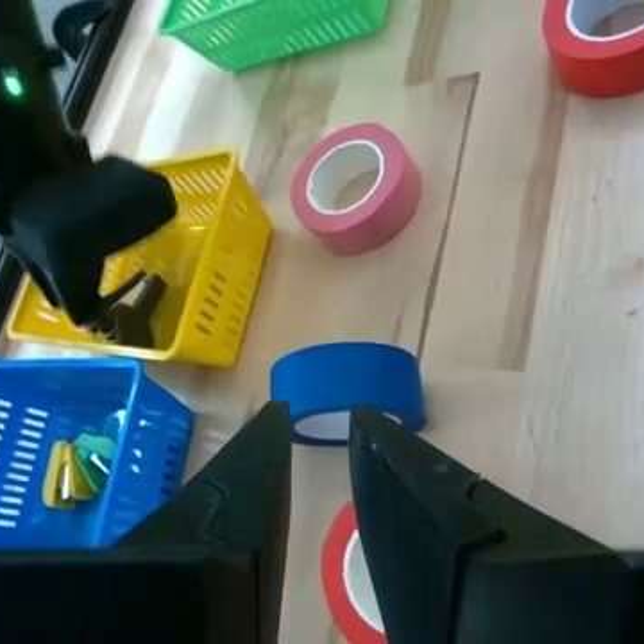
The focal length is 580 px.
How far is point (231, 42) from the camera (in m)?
0.38
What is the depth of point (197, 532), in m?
0.06
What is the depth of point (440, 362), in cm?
24.9
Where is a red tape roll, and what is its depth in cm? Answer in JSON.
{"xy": [612, 65], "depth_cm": 23.1}
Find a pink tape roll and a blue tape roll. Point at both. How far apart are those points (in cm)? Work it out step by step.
Pink tape roll: pixel (358, 220), depth ≈ 27.1 cm
Blue tape roll: pixel (338, 376), depth ≈ 20.9 cm
Gap in the image plane ≈ 7.0 cm
Depth gap = 27.1 - 20.9 = 6.2 cm
Straight-line distance = √(gap in the image plane² + depth gap²) = √(7.0² + 6.2²) = 9.4 cm
